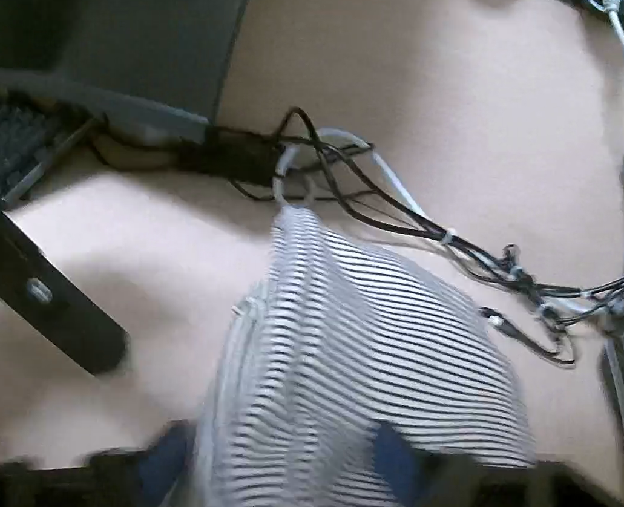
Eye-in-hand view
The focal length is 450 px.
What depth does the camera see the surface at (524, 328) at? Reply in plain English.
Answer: From the viewpoint of this photo, the surface at (524, 328) is 38.4cm away.
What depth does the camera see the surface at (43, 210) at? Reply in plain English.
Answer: From the viewpoint of this photo, the surface at (43, 210) is 33.4cm away.
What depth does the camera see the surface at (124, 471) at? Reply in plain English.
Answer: From the viewpoint of this photo, the surface at (124, 471) is 7.7cm away.
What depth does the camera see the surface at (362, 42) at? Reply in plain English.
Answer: From the viewpoint of this photo, the surface at (362, 42) is 44.6cm away.
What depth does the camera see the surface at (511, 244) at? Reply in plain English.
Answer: From the viewpoint of this photo, the surface at (511, 244) is 43.8cm away.
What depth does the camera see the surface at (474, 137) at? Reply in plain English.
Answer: From the viewpoint of this photo, the surface at (474, 137) is 42.6cm away.
